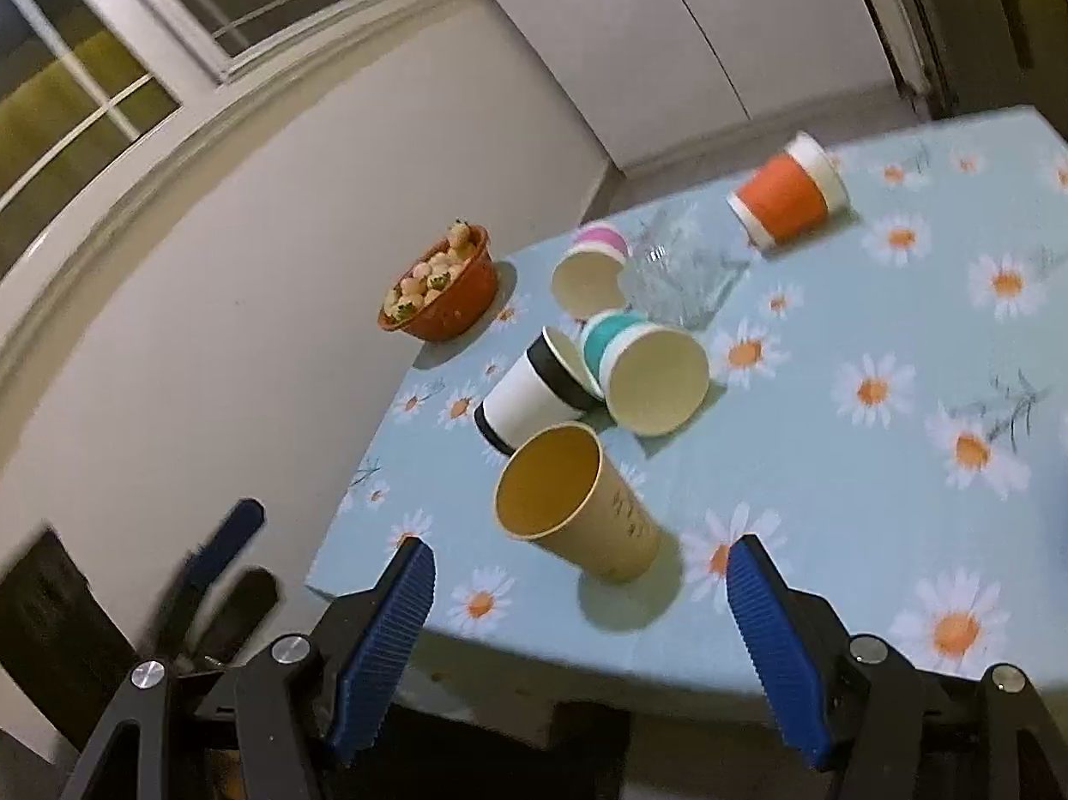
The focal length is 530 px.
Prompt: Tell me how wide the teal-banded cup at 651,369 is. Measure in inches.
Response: About 3.6 in across.

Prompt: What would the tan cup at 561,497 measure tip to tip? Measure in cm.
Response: Best guess, 9.8 cm.

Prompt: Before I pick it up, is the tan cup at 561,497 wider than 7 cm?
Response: Nope.

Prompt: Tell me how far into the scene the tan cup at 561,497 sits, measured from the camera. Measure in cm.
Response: 31.1 cm from the camera.

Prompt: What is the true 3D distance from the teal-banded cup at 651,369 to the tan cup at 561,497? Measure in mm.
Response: Best guess: 100 mm.

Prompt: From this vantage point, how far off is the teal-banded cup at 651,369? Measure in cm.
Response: About 33.7 cm.

